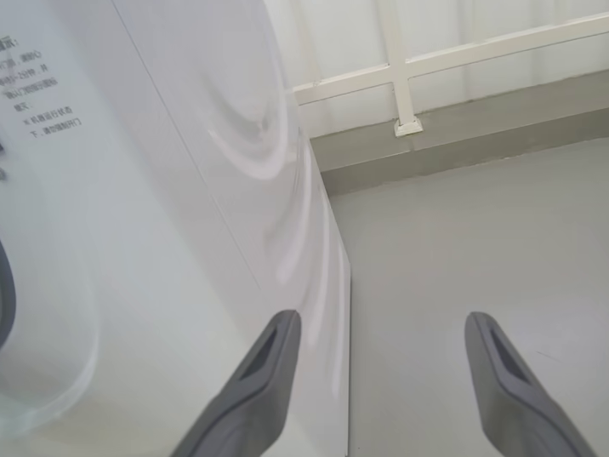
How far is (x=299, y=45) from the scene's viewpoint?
118.5 cm

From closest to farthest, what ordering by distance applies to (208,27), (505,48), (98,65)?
(98,65) < (208,27) < (505,48)

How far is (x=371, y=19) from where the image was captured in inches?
44.42

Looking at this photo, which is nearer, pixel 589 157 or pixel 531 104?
pixel 589 157

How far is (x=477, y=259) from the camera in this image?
2.475ft

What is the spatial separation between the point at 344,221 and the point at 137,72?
796 millimetres

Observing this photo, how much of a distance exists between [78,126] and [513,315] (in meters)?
0.604

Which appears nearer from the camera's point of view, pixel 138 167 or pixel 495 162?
pixel 138 167

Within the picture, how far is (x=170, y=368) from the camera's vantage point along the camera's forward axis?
34.3 cm

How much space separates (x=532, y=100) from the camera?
43.35 inches

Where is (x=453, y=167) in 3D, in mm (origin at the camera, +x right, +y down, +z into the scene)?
(381, -161, 1072)

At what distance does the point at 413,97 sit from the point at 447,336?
826 millimetres

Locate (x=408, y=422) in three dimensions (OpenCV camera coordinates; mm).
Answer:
(135, 259, 519)

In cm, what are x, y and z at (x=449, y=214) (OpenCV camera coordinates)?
(32.1, -3.5, 91.9)

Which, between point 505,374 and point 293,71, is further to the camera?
point 293,71

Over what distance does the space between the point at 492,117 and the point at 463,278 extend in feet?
1.888

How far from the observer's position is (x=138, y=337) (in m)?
0.325

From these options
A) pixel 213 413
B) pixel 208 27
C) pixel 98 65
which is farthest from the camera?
pixel 208 27

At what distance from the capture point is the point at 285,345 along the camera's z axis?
0.308 feet

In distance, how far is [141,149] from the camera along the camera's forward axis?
0.825ft

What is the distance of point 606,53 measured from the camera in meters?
1.107

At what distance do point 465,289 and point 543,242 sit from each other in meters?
0.189

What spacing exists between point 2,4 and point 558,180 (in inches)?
38.20
